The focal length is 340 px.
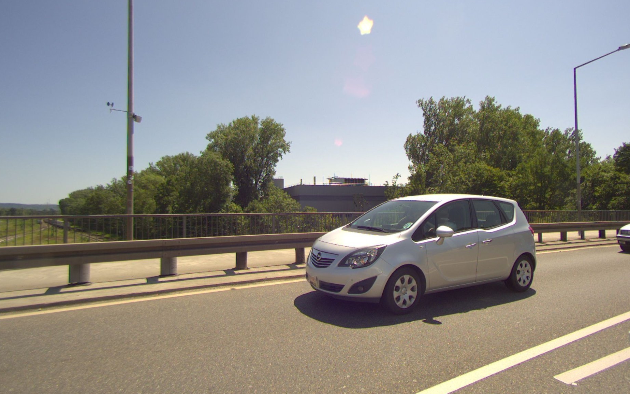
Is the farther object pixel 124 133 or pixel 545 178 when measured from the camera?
pixel 545 178

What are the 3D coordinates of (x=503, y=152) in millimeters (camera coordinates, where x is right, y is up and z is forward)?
(34651, 7844, 60967)

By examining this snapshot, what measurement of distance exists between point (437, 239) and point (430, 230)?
0.16m

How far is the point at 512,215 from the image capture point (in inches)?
224

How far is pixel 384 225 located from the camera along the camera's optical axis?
5.20 metres

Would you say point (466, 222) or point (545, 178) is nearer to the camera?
point (466, 222)

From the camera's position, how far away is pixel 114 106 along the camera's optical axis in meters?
8.35

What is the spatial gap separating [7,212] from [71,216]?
1073 mm

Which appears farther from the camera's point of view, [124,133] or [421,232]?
[124,133]

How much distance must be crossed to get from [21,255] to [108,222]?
3255 millimetres

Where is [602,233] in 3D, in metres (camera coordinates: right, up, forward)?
(11.74, -1.41, 13.50)

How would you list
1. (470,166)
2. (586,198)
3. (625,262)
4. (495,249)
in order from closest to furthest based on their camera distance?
(495,249) → (625,262) → (586,198) → (470,166)

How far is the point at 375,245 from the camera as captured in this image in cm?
459

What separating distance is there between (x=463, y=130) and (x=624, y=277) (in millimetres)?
69438

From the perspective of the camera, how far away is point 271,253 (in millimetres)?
8346

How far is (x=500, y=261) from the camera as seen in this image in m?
5.43

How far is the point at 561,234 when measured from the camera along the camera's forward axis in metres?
12.2

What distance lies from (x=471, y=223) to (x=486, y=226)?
0.25 m

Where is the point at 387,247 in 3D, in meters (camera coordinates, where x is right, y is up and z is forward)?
(1.01, -0.67, 4.62)

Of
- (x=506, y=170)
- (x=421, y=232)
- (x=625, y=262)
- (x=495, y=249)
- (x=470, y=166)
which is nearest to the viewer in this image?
(x=421, y=232)

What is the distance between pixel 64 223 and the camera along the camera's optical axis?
25.3ft

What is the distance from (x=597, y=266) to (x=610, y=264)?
0.54 metres

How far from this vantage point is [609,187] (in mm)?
36276
